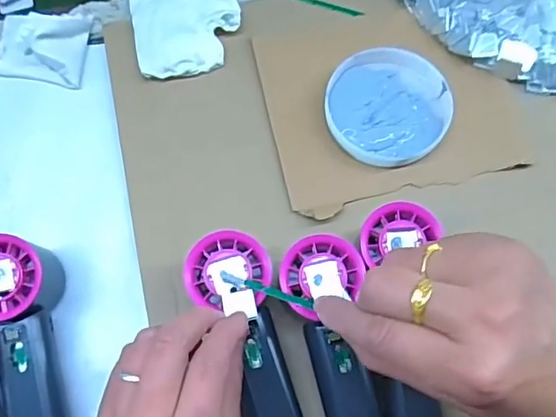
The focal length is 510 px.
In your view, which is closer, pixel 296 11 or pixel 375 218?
pixel 375 218

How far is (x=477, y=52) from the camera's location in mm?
441

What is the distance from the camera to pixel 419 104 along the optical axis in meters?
0.435

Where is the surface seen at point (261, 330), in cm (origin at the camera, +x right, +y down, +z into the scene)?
(-1.1, 8.2, 34.0)

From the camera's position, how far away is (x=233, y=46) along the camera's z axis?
17.79 inches

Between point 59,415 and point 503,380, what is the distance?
28.1 centimetres

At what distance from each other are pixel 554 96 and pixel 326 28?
205 millimetres

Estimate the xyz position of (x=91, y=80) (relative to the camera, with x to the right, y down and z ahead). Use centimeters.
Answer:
(-15.8, -10.8, 44.6)

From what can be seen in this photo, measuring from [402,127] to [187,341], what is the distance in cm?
25.6

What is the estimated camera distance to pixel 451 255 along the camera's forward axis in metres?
0.234

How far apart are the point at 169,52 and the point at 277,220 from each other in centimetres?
17.1

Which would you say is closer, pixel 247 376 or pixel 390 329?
pixel 390 329

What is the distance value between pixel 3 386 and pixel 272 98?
11.46 inches

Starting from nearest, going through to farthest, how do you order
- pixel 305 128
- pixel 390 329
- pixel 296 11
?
pixel 390 329 → pixel 305 128 → pixel 296 11

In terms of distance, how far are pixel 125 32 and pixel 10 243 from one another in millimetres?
209

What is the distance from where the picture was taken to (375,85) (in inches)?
17.37

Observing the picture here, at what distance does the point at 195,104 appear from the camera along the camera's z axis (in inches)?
17.22

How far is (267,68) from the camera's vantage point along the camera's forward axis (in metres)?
0.447

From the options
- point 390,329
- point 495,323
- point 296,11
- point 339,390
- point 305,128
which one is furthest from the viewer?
point 296,11

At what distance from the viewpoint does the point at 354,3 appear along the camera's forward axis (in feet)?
1.566

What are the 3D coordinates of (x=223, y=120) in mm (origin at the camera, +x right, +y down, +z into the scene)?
(-45, -73, 434)

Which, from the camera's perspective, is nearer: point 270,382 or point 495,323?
point 495,323

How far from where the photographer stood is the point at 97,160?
0.421 metres
